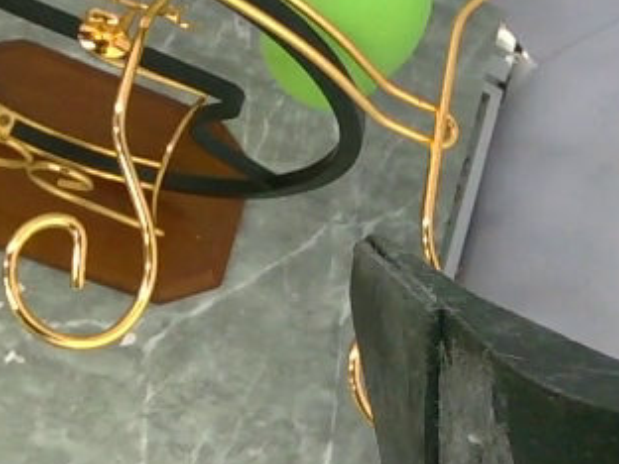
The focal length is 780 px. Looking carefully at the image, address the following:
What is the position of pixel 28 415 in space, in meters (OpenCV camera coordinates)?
(-0.171, 0.112, 0.467)

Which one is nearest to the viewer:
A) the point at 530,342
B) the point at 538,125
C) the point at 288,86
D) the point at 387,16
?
the point at 530,342

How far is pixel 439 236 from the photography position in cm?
62.3

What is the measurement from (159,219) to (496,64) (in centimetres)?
34.8

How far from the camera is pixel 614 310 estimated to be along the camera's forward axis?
51.1 centimetres

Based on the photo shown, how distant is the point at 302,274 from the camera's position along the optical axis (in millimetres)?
564

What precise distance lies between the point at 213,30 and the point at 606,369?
0.52 m

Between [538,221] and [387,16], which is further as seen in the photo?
[538,221]

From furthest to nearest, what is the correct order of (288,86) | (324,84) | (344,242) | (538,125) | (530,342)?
(538,125) → (344,242) → (288,86) → (324,84) → (530,342)

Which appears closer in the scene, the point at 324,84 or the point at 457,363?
the point at 457,363

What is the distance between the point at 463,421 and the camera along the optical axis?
0.318 ft

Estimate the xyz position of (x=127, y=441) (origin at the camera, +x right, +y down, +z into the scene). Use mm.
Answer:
(-114, 131, 491)

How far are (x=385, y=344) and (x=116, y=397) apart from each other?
397 millimetres

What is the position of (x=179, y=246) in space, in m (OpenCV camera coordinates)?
(-0.087, 0.010, 0.515)

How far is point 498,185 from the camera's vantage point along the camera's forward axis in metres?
0.67

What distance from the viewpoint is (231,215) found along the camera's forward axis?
1.771 feet

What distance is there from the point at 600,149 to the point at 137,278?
0.34 meters

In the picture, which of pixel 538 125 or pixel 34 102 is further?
pixel 538 125

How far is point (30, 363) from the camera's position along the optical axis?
47.3 cm

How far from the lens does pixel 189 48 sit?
55.8 centimetres

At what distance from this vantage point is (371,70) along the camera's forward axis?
30.7cm

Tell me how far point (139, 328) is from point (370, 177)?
211 mm

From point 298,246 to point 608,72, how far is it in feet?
0.88
